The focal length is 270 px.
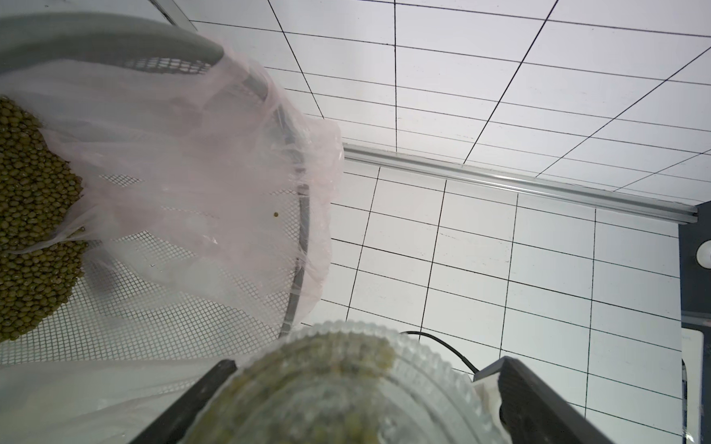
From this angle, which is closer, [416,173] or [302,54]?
[302,54]

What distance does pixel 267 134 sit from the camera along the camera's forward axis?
0.152 metres

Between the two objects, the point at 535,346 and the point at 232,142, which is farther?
the point at 535,346

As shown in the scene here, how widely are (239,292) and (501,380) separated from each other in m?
0.199

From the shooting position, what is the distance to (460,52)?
12.93 inches

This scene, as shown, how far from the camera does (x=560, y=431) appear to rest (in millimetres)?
64

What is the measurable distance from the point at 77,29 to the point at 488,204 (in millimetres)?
669

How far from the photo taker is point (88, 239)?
0.816 feet

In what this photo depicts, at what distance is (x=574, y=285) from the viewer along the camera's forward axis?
22.18 inches

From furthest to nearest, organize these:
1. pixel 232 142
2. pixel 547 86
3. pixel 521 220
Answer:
1. pixel 521 220
2. pixel 547 86
3. pixel 232 142

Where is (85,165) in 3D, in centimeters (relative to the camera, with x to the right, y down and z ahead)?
(-21.4, -4.2, 22.2)

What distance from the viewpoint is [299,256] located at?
0.765ft

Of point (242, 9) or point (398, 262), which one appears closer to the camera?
point (242, 9)

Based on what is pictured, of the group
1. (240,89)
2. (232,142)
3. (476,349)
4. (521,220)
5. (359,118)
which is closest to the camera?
(240,89)

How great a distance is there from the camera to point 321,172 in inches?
7.89

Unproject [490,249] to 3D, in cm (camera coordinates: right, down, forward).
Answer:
(30.1, 5.7, 60.0)

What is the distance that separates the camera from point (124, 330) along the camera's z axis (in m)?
0.230

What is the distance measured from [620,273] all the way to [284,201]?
28.11 inches

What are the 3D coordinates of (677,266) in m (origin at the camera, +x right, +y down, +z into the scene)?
(0.670, 0.085, 0.546)

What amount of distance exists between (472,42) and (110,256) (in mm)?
424

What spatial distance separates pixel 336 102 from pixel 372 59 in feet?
0.433

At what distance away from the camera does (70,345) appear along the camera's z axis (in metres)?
0.223
